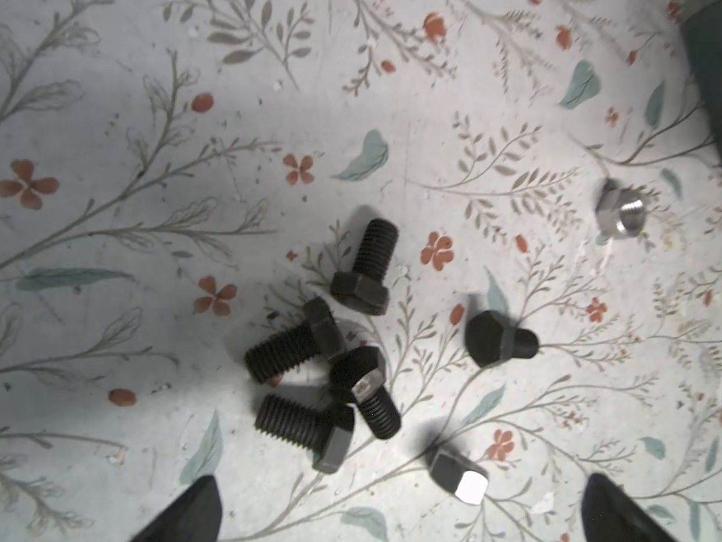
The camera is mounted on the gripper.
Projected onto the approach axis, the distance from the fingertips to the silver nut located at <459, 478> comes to five centimetres.
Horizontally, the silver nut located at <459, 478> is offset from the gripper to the right.
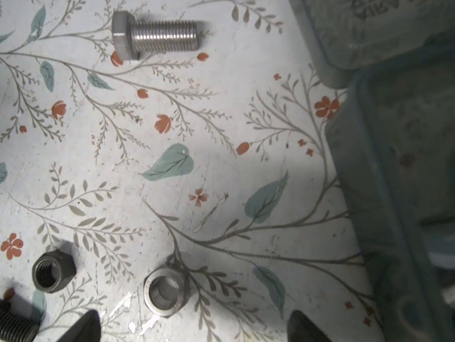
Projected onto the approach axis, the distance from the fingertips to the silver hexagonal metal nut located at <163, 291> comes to four centimetres.
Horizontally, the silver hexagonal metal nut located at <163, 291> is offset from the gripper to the left.
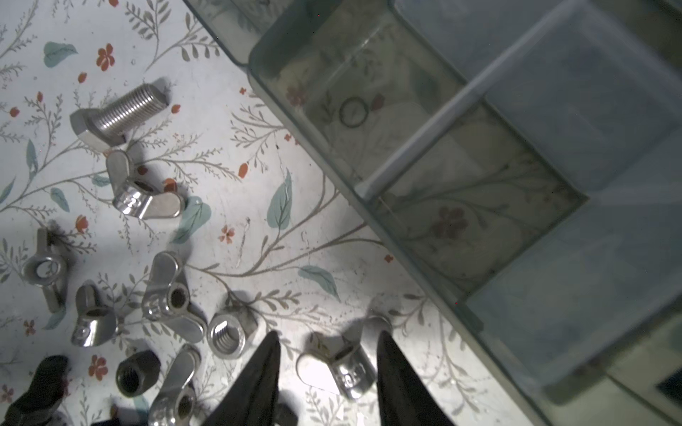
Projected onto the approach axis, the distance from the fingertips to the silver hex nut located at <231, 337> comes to three centimetres.
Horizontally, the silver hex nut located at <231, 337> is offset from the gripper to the left.
